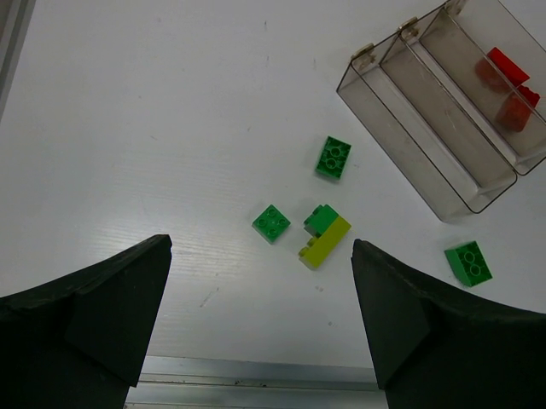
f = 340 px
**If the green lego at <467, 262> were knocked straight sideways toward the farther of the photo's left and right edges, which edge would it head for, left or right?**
left

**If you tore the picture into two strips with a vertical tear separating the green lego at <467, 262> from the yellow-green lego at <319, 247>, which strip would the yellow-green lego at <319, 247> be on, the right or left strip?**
left

